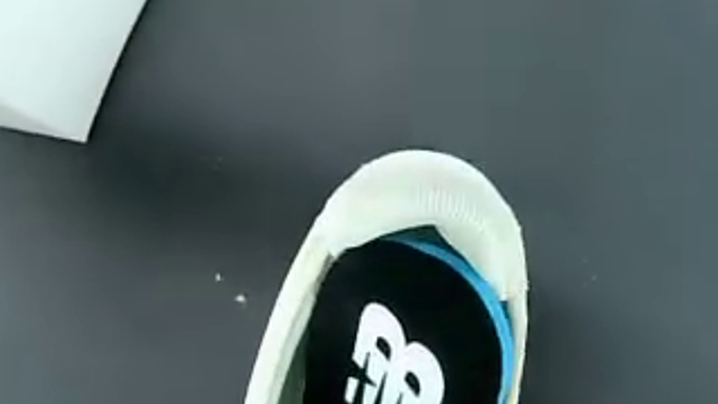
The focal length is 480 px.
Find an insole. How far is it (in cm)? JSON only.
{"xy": [409, 337], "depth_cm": 11.5}
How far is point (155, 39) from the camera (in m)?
0.234
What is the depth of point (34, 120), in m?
0.193
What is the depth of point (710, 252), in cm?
20.2
